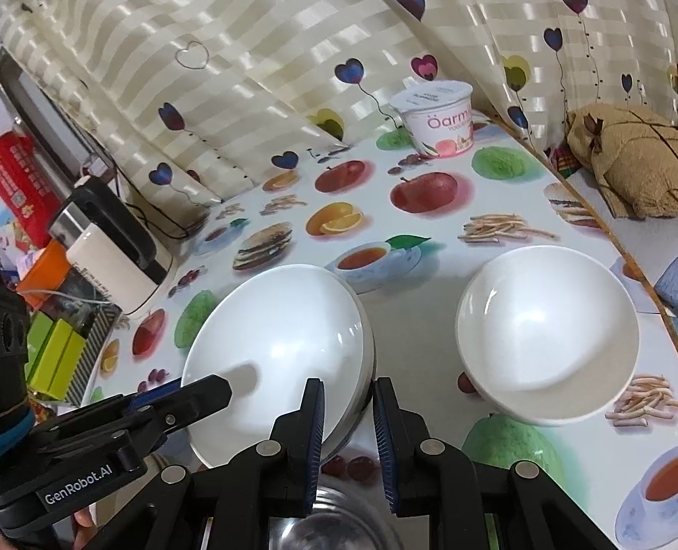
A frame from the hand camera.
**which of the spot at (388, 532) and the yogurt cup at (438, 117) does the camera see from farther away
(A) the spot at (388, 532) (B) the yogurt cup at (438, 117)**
B

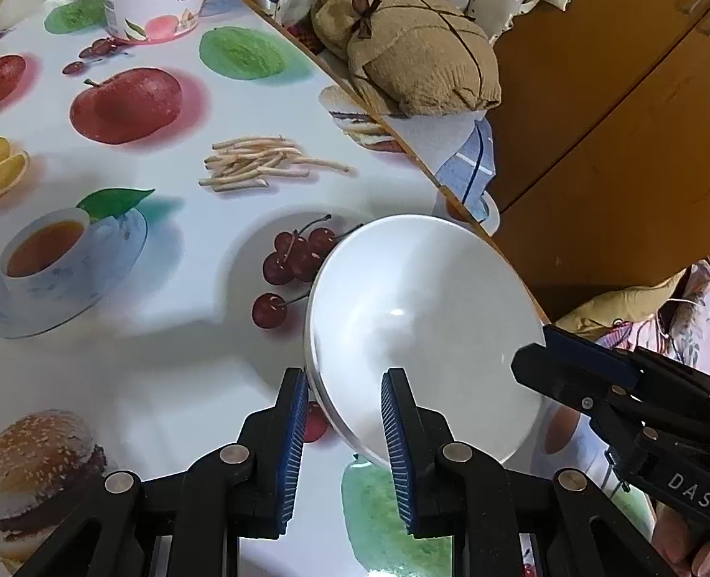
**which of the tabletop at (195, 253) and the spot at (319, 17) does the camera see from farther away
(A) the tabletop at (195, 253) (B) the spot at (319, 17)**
B

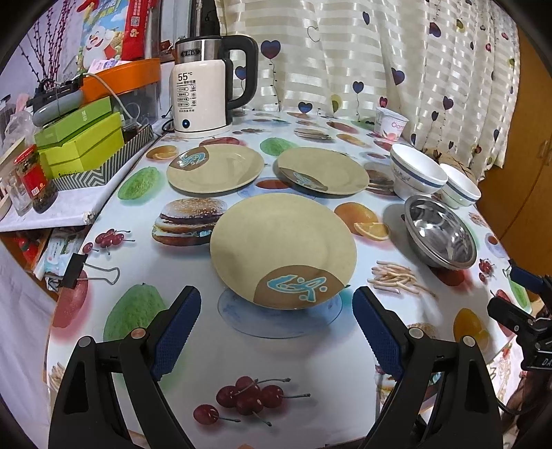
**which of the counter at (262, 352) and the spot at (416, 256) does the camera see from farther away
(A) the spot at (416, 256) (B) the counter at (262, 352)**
A

